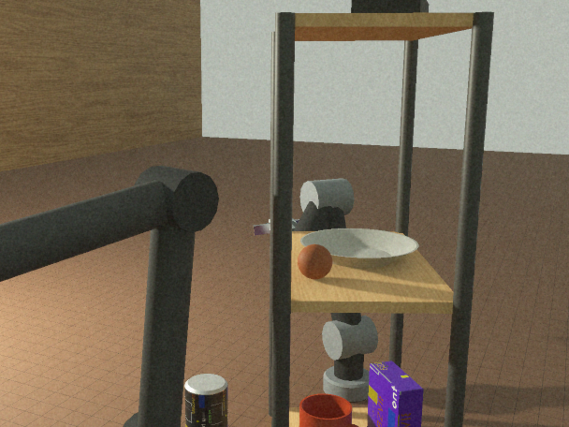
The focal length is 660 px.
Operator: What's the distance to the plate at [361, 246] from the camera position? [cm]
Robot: 98.8 cm
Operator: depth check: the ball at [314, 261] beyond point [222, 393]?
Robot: no
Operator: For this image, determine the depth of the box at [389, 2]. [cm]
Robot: 73.2 cm
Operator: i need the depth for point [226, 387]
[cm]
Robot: 100.5 cm
